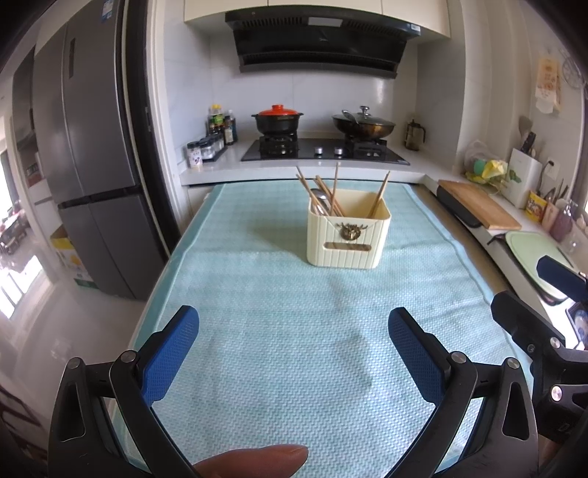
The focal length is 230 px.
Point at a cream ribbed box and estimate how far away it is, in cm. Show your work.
Location: (331, 236)
Edge pixels: (307, 226), (387, 231)
Apparent size = sqrt((387 - 307)^2 + (231 - 226)^2) = 80 px
True size ≈ 15.5 cm
Depth = focal length * true size / apparent size = 230 * 15.5 / 80 = 44.6 cm
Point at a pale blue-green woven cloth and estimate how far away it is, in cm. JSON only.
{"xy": [293, 357], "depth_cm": 32.0}
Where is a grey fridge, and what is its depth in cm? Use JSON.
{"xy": [99, 196], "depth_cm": 79.3}
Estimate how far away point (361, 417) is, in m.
0.23
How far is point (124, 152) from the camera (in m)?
0.68
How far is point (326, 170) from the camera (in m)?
0.82
